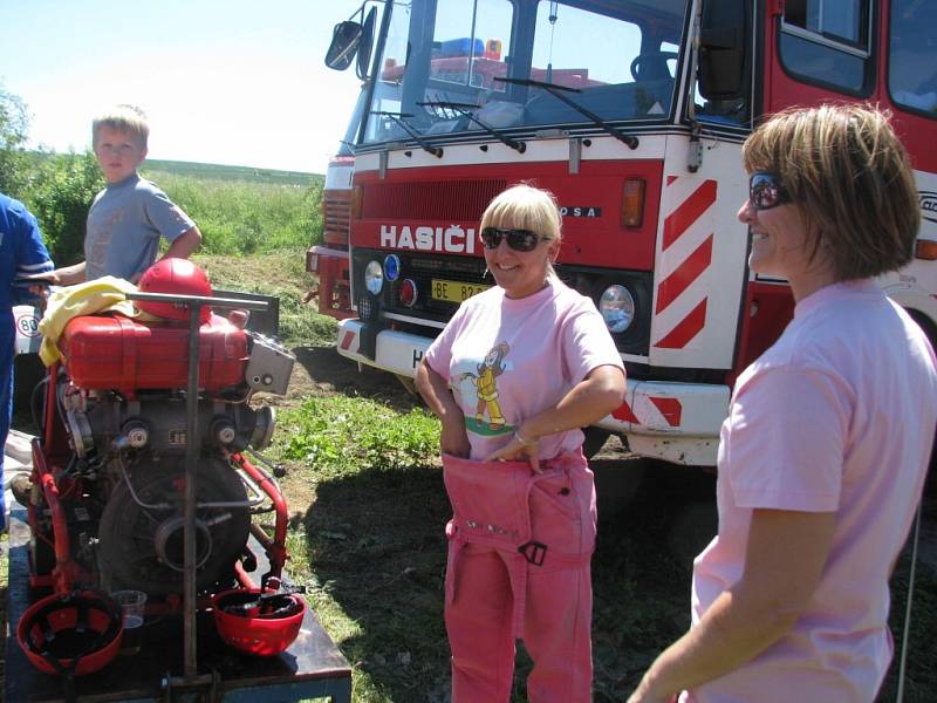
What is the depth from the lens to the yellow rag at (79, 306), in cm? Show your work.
Opposite edges: (41, 341), (136, 286)
Real size across the line of sight ≈ 35.5 cm
Apparent size = √((136 - 41)² + (341 - 286)²) = 110 px
Focal length ≈ 890 px
Distance = focal length · real size / apparent size = 890 · 35.5 / 110 = 287.2 cm
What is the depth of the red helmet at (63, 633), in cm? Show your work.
Opposite edges: (15, 633), (122, 633)
Real size across the line of sight ≈ 31.9 cm
Apparent size = 122 - 15 = 107 px
Distance = focal length · real size / apparent size = 890 · 31.9 / 107 = 265.3 cm
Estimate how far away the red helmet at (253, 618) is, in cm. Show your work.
Opposite edges: (211, 609), (306, 609)
Real size across the line of sight ≈ 28.7 cm
Apparent size = 306 - 211 = 95 px
Distance = focal length · real size / apparent size = 890 · 28.7 / 95 = 268.9 cm
